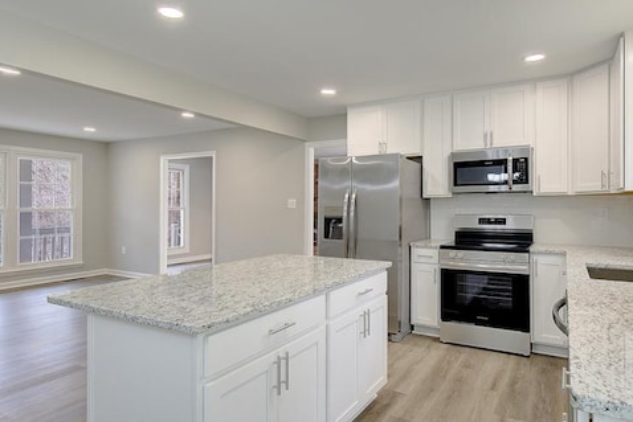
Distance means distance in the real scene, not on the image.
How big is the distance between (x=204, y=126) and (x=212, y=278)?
430 cm

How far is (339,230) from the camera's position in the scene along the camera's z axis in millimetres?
4167

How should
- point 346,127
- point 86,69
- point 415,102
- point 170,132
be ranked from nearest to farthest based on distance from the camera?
point 86,69 → point 415,102 → point 346,127 → point 170,132

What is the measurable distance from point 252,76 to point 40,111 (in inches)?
127

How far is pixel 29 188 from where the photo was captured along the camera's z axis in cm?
685

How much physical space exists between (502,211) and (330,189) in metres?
1.77

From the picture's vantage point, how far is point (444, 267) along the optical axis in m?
3.70

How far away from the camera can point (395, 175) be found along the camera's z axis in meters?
3.82

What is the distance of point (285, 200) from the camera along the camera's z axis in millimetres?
5475

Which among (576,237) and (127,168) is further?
(127,168)

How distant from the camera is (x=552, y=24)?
246cm

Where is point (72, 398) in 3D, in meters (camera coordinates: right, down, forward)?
(-1.61, 1.24, 2.85)

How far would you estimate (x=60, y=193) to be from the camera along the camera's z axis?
23.8ft

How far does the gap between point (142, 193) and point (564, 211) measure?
6.45 meters

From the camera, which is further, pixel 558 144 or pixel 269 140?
pixel 269 140

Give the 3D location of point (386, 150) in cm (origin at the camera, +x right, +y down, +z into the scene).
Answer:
(76, -66, 430)

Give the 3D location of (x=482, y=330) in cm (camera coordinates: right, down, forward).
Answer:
(149, 106, 353)

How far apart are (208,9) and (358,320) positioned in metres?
2.03

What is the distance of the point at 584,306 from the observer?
4.63 feet

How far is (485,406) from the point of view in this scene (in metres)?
2.57

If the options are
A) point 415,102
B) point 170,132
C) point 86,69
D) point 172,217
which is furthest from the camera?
point 172,217

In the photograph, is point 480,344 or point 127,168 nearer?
point 480,344

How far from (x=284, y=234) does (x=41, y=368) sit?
9.45 ft
